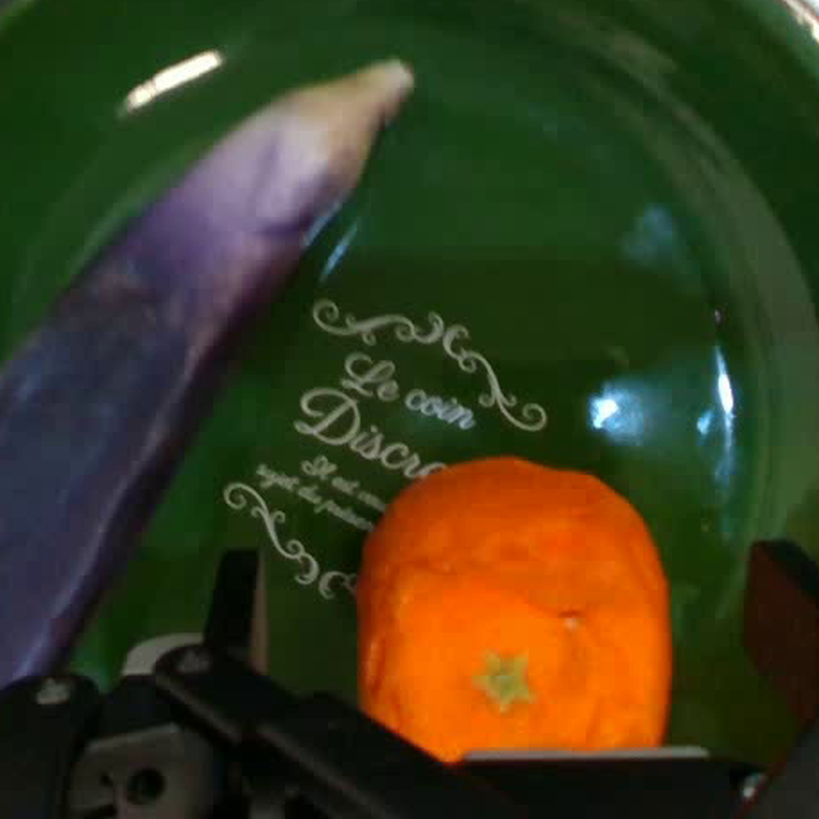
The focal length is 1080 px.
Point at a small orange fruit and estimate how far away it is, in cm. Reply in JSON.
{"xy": [515, 594], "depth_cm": 18.4}
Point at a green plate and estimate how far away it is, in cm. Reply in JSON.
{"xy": [622, 174], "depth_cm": 22.4}
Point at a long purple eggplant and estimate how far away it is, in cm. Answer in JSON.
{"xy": [104, 445], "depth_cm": 19.3}
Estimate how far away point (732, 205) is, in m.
0.219
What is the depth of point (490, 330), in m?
0.231
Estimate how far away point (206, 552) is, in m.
0.242
